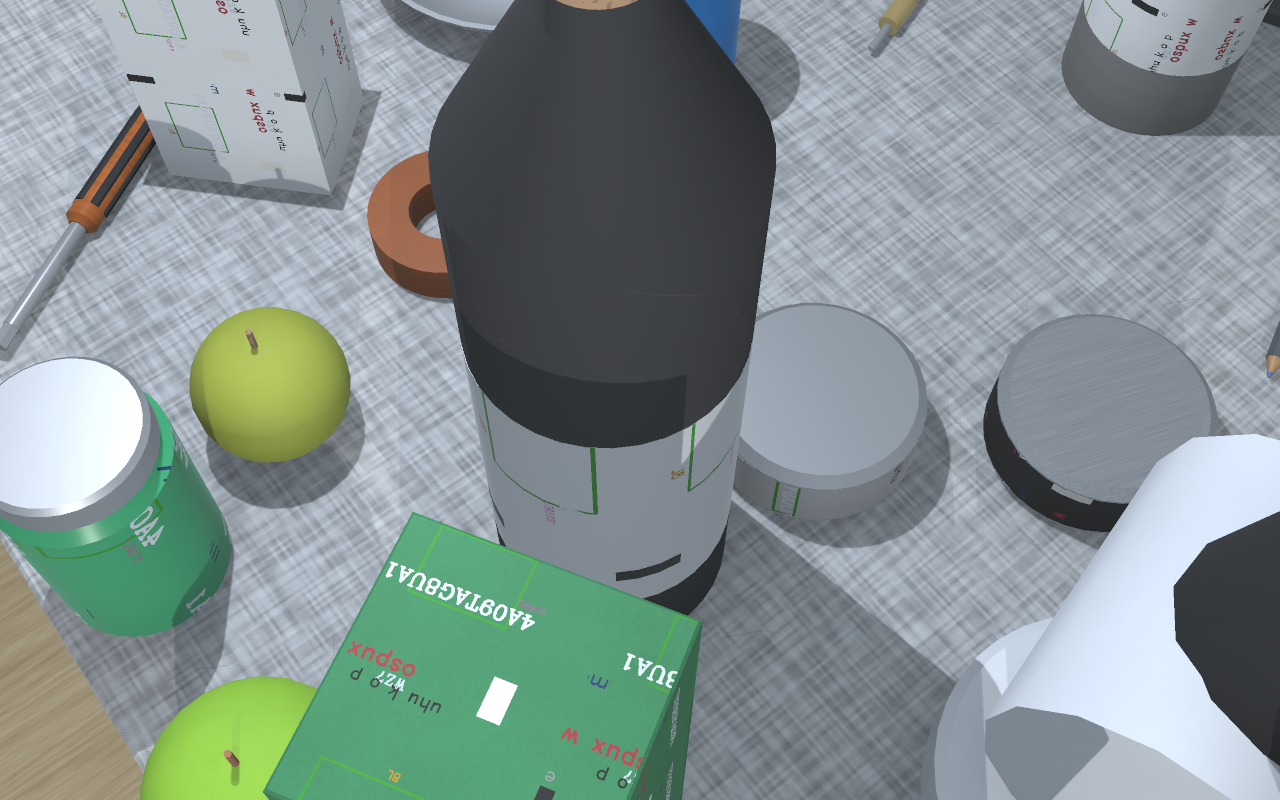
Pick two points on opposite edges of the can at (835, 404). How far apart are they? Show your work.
Real size ≈ 8.6 cm
Opposite edges: (820, 519), (848, 308)
Size in pixels = √((848 - 820)² + (519 - 308)²) = 213 px
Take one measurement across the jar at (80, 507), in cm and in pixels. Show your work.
Real size ≈ 6.2 cm
Opposite edges: (14, 546), (184, 449)
Size in pixels = √((184 - 14)² + (546 - 449)²) = 196 px
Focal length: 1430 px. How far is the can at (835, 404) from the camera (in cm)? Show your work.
Depth = focal length × real size / size in pixels = 1430 × 8.6 / 213 = 57.7 cm
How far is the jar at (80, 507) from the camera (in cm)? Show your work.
Depth = focal length × real size / size in pixels = 1430 × 6.2 / 196 = 45.2 cm
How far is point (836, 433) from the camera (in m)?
0.546
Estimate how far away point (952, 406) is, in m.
0.593
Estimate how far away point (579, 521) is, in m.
0.450
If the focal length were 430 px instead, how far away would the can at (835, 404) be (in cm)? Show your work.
Depth = focal length × real size / size in pixels = 430 × 8.6 / 213 = 17.4 cm
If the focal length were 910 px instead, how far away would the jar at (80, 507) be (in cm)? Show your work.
Depth = focal length × real size / size in pixels = 910 × 6.2 / 196 = 28.8 cm
